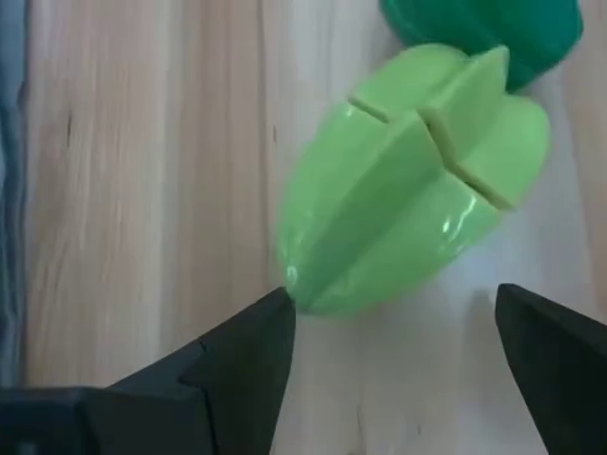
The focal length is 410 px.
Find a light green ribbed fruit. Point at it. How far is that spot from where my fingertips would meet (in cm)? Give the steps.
Where the fingertips would meet: at (398, 299), depth ≈ 10.9 cm
Light green ribbed fruit: at (414, 177), depth ≈ 9.0 cm
Ahead = object depth − fingertip depth = 9.0 − 10.9 = -1.9 cm
Right of the fingertips ≈ 0.2 cm
Down from the fingertips ≈ -3.0 cm
Distance = √(ahead² + right² + down²) = √((-1.9)² + 0.2² + (-3.0)²) = 3.6 cm
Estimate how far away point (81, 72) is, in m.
0.143
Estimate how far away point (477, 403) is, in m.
0.117
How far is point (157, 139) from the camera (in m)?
0.137
